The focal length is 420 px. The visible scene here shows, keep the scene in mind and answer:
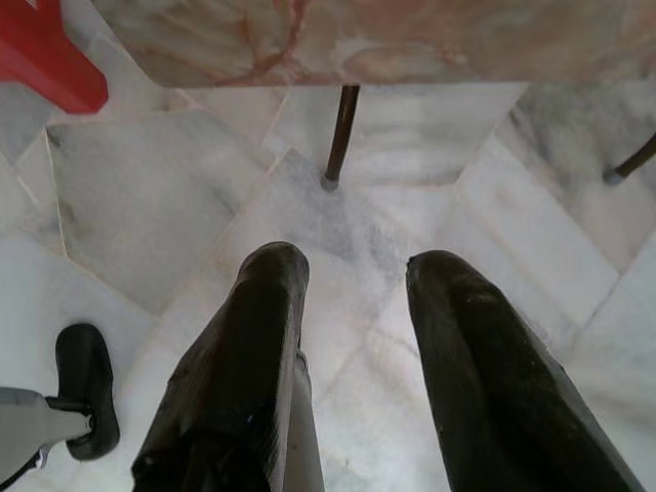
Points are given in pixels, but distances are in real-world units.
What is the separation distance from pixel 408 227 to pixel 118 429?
550 millimetres

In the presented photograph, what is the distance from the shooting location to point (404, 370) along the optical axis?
2.168 ft

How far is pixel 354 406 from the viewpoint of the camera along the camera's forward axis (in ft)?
2.147

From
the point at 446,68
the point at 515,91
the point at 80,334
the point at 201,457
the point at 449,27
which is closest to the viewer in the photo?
the point at 201,457

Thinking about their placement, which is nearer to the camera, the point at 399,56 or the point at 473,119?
the point at 399,56

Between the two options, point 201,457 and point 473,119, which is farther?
point 473,119

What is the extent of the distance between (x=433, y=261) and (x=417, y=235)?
0.601 metres

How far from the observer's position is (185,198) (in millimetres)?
656

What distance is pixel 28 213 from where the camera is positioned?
637 mm

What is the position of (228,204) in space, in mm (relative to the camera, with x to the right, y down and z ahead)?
(-158, -56, 659)

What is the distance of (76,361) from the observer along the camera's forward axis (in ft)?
1.955

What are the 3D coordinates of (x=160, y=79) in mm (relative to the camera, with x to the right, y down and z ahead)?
(-152, -146, 375)

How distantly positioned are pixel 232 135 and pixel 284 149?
0.087m

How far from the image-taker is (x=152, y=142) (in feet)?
2.158

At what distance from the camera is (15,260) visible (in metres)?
0.631

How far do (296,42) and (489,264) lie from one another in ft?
1.667

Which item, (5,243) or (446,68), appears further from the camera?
(5,243)

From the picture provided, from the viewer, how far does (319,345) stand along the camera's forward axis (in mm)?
656

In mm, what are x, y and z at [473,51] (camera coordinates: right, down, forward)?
(125, -160, 350)

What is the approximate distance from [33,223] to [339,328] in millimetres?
504

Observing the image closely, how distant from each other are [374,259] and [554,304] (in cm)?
31.6

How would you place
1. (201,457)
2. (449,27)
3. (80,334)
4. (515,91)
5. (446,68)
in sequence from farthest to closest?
(515,91) → (80,334) → (446,68) → (449,27) → (201,457)

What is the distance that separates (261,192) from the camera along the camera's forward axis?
2.177 ft
